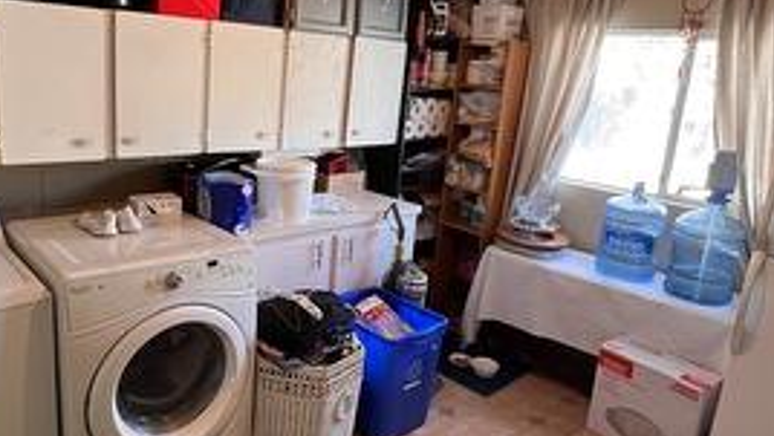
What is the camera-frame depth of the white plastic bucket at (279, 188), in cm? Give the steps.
Opposite edges: (283, 154), (283, 222)
Real size across the view ≈ 29.4 cm
Apparent size = 222 - 154 = 68 px
Focal length ≈ 570 px
Distance from the camera = focal length · real size / apparent size = 570 · 29.4 / 68 = 246.4 cm
